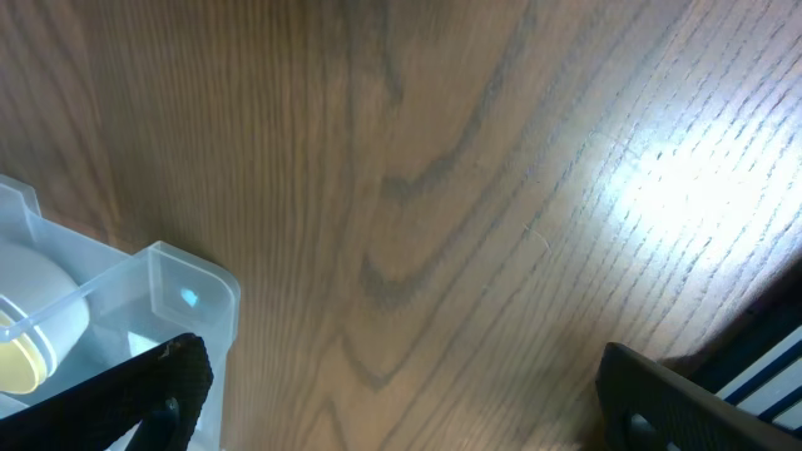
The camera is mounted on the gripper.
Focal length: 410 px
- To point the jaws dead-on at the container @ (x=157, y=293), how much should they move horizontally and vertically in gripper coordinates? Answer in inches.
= 7.4 to the left / 4.3 down
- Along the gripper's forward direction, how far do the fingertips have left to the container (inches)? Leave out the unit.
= 7.5
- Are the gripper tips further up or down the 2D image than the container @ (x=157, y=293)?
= down
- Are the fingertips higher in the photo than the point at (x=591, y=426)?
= yes
